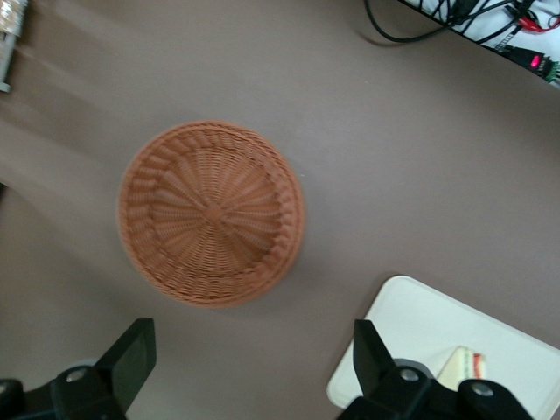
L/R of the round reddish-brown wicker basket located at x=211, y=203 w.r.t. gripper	left
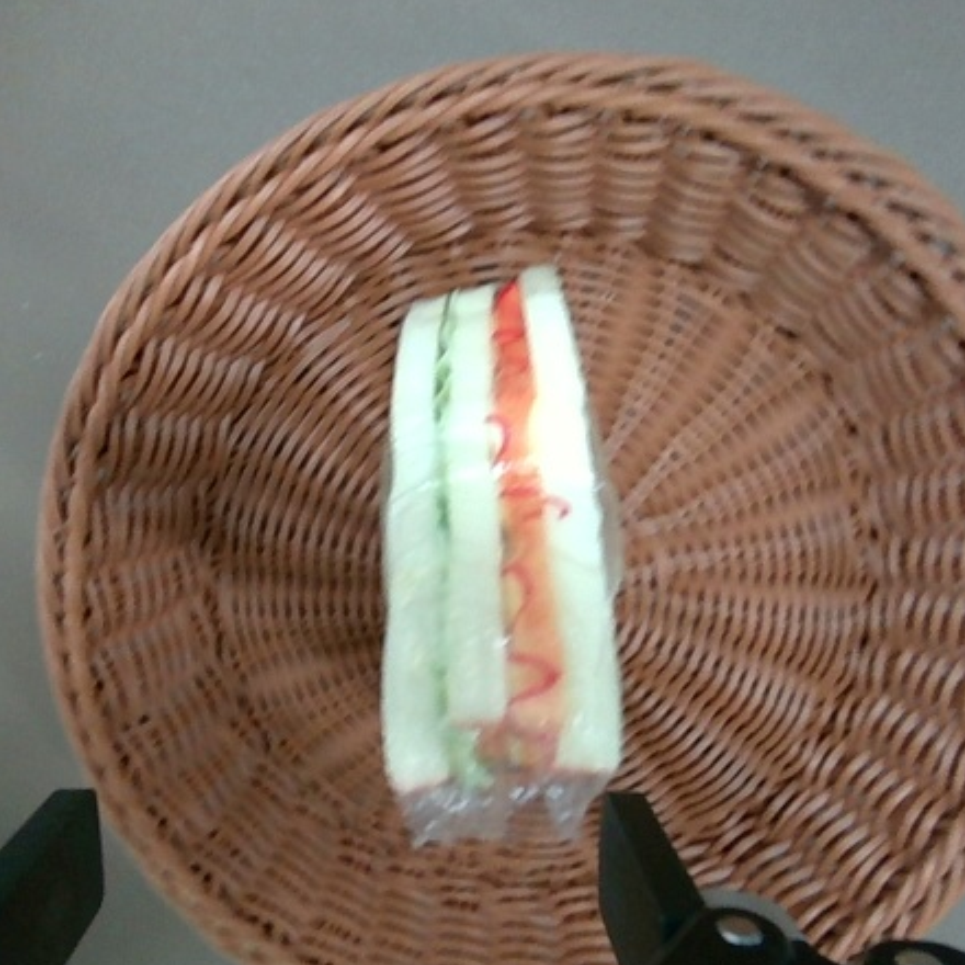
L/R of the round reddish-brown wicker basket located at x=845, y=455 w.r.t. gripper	right
